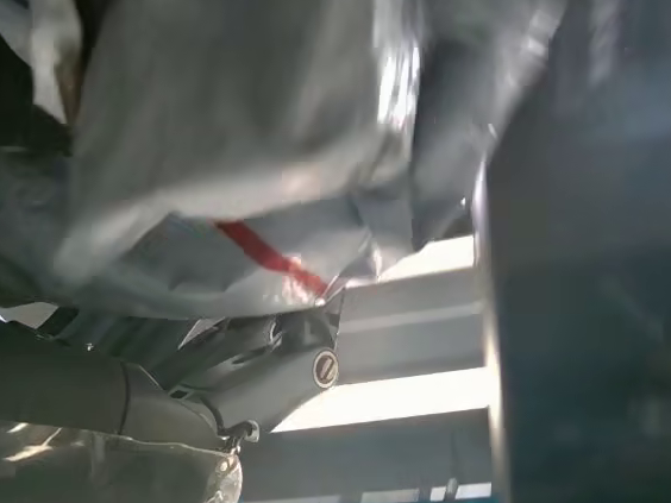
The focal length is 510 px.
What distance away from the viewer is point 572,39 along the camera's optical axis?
12.48 inches

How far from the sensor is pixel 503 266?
394 millimetres

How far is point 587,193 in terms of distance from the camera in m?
0.366

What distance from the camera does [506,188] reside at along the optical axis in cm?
36.6

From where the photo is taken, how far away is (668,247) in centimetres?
38.1

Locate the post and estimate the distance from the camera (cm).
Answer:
[597, 269], 39.2 cm

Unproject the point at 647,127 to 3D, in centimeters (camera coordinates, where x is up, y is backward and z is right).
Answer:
(7.8, -34.1, 19.6)

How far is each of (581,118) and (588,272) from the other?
0.118 m

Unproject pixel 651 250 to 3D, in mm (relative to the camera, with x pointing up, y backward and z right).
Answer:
(1, -382, 223)

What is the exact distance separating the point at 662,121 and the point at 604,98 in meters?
0.040

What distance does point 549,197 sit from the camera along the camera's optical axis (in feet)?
1.208

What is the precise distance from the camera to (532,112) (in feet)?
1.116

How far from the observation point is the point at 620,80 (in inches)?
12.94

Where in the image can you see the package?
[240,150]
